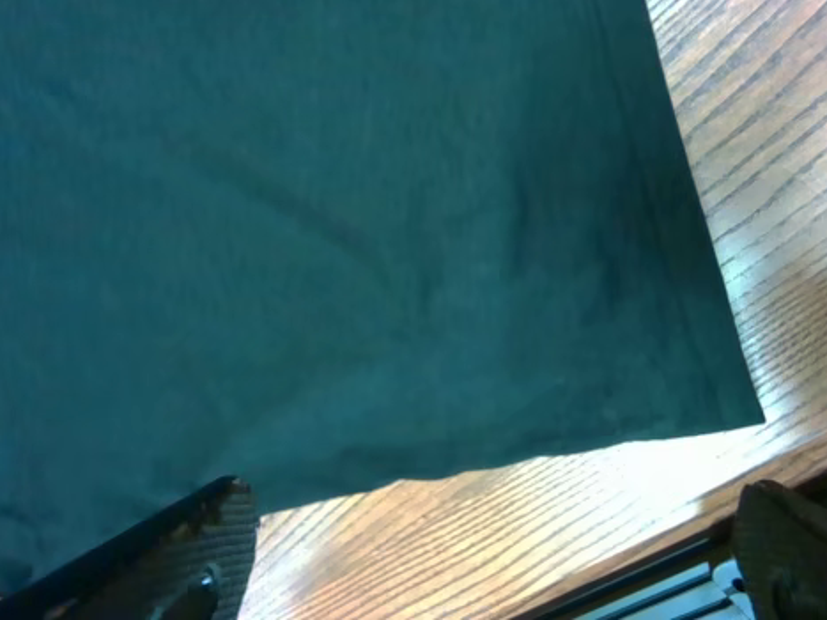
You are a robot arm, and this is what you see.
**Question:** Distance, please: fingertips to the fabric at [328, 273]. Report lengths in mm. Answer in JSON.
**Answer:** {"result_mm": 202}

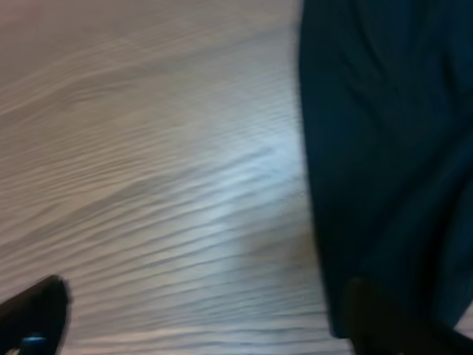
**Question:** Distance, please: fingertips to the black fabric at [412, 62]. Report lengths in mm. Answer in JSON.
**Answer:** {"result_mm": 210}

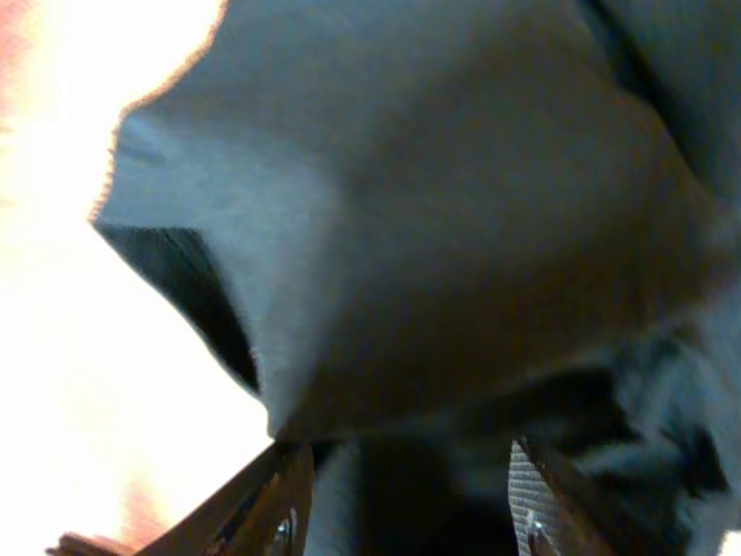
**Question:** Distance, please: fingertips to the fabric at [411, 207]. Report lengths in mm. Answer in JSON.
**Answer:** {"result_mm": 99}

